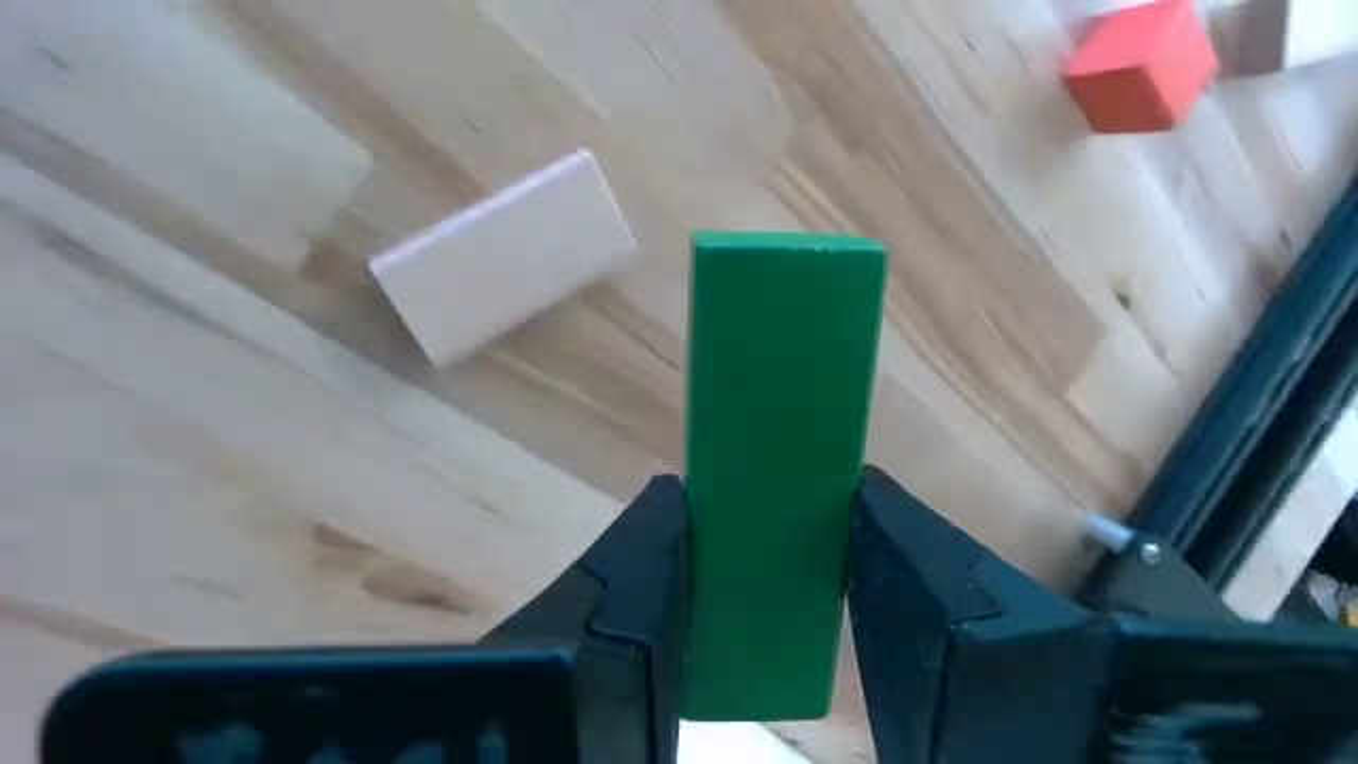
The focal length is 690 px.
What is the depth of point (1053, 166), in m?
0.27
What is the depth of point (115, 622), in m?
0.17
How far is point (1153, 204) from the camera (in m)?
0.30
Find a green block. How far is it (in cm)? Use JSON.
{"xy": [786, 300], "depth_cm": 8.5}
